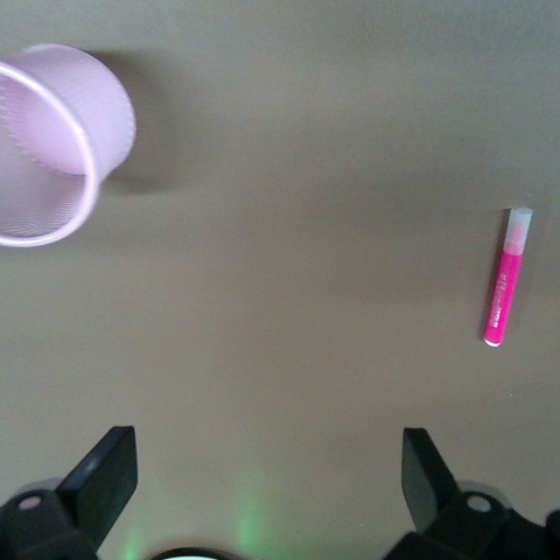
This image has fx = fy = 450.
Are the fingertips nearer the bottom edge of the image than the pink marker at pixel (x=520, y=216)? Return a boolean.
True
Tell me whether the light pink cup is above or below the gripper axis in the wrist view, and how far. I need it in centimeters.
15.0 centimetres up
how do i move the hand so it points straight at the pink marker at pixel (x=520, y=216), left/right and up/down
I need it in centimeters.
17.9 centimetres to the right, 9.8 centimetres up
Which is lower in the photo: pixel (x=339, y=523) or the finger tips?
Pixel (x=339, y=523)
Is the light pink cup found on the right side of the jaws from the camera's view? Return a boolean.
False
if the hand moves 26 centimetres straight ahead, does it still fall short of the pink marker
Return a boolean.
False
